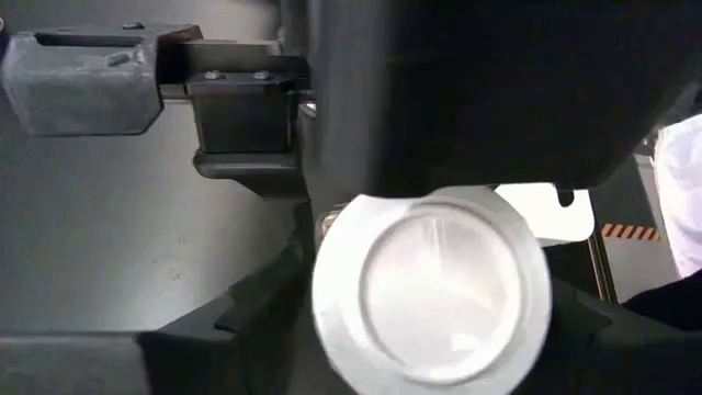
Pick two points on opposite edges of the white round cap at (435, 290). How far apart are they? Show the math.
Actual span ≈ 4.7 cm
Opposite edges: (312, 290), (551, 290)
Apparent span = 551 − 312 = 239 px
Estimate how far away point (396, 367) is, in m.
0.062
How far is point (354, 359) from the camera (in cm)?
6.3
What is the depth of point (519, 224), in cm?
6.6
